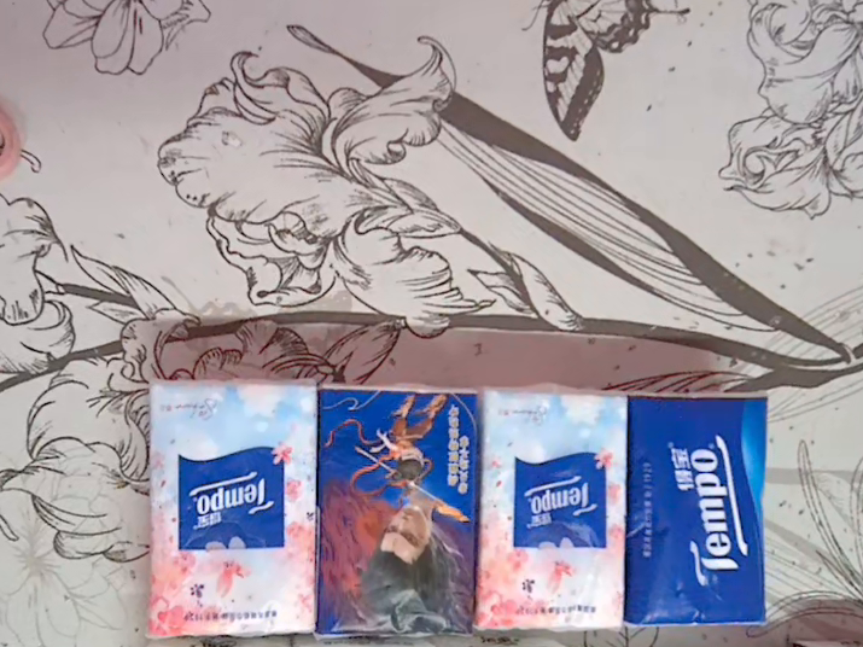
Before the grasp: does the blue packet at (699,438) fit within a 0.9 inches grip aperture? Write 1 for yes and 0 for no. 0
